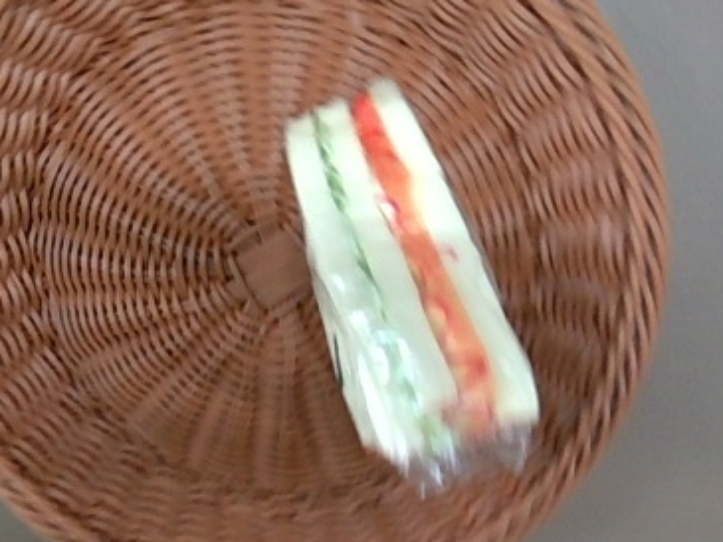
In three-dimensional space, how far apart are the surface at (401, 74) and the surface at (252, 68) in centimeters? A rough figure will do. roughly 6 cm
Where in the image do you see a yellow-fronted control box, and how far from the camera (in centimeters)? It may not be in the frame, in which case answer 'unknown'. unknown
At which pixel can you see the basket, and how far away, in centimeters? It may not be in the frame, in which case answer 'unknown'. (64, 301), 33 cm
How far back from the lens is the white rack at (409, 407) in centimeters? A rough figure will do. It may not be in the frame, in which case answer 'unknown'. unknown
